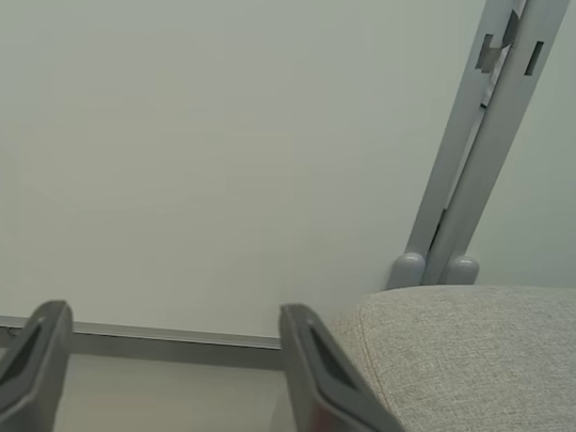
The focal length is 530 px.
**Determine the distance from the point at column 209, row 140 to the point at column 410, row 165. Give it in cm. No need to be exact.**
Around 24 centimeters, point to point.

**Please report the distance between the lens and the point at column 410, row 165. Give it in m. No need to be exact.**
0.68 meters.

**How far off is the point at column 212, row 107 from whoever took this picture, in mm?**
Around 616 millimeters.

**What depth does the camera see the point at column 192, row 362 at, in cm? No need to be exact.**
It's roughly 79 centimeters from the lens.

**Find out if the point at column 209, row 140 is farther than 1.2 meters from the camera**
nope

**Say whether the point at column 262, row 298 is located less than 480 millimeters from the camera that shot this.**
nope

